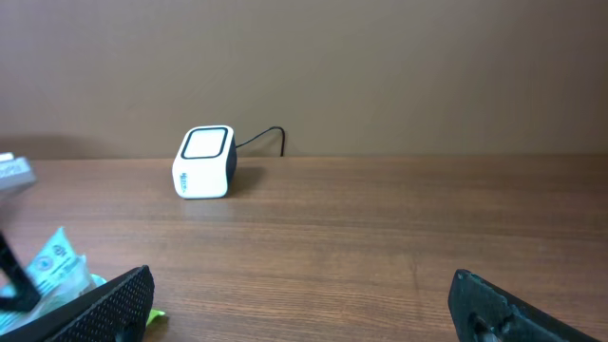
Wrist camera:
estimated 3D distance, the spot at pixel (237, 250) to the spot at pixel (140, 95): 42.9 cm
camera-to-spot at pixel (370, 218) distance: 42.6 cm
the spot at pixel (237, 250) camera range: 38.6 cm
